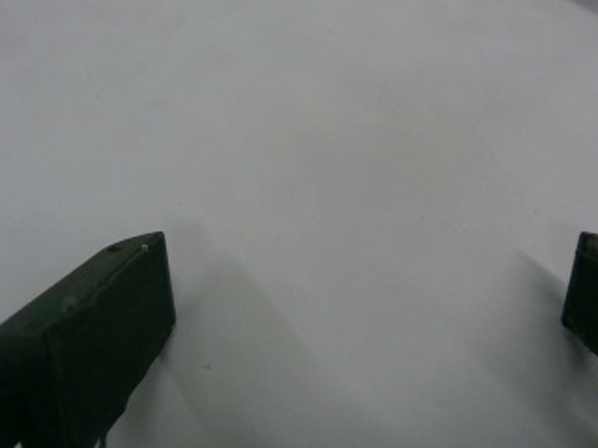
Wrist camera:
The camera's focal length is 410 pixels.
Guess how far point (116, 182) is from the lens. I need it in metres. No need to be exact. Answer in JSON. Answer: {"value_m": 0.12}
camera to point (184, 90) distance pls
I need it in metres. No need to be exact. Answer in JSON. Answer: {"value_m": 0.13}
Guess how far point (286, 327) is from the lens. I need it in metres. No need to be exact. Answer in JSON. Answer: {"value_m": 0.10}
In this picture, how far from the camera is point (387, 308)? I need it in metres. No need to be exact. Answer in JSON. Answer: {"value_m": 0.10}
From this vantage point, how far off is point (288, 241)? I need it in metres. No need to be exact. Answer in JSON. Answer: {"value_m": 0.11}
What distance is point (318, 363) from the camera at? I need it in metres. No need to be exact. Answer in JSON. Answer: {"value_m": 0.09}
Is point (200, 299) at less than 0.04 meters from the camera? Answer in JSON. Answer: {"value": false}
